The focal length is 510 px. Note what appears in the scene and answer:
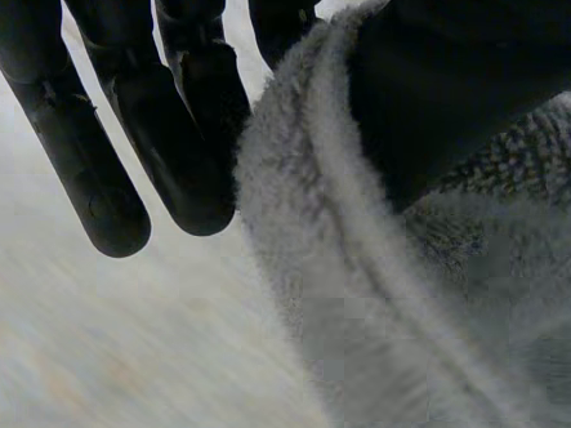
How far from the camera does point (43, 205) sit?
1.912 ft

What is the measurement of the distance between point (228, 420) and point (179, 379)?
0.226 feet

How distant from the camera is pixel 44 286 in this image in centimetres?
55.1

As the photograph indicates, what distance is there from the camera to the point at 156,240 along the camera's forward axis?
1.917ft

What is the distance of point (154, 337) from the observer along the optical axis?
547 mm

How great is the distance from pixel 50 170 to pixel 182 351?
269 mm

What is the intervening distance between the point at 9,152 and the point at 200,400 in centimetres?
37.3

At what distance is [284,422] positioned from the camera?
53.5 cm

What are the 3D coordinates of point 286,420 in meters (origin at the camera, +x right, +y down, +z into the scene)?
(0.001, 0.224, 0.536)

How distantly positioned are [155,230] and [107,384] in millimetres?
180

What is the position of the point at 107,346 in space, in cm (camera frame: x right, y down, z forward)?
(-19.5, 14.5, 53.8)

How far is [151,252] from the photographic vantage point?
0.580 metres

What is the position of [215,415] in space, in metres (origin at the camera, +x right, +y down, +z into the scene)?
(-0.075, 0.217, 0.528)

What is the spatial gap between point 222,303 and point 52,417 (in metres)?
0.215

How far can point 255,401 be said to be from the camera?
53.8cm

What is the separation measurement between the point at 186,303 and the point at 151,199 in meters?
0.133

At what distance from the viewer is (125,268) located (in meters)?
0.569

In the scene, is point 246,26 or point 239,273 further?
point 246,26

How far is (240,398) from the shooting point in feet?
1.763

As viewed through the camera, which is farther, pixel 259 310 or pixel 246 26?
pixel 246 26
